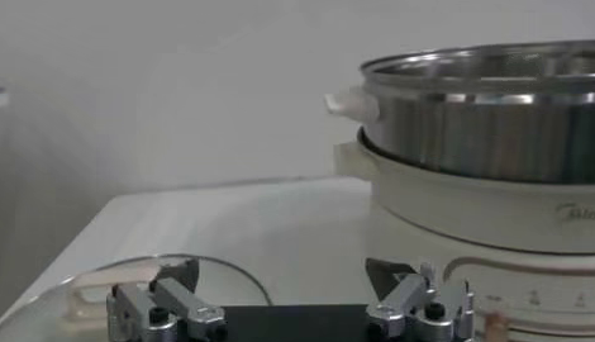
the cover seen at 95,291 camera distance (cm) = 36.9
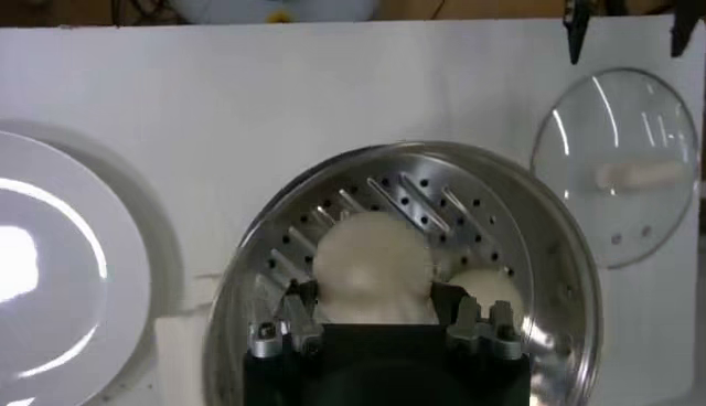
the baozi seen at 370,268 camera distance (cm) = 21.8
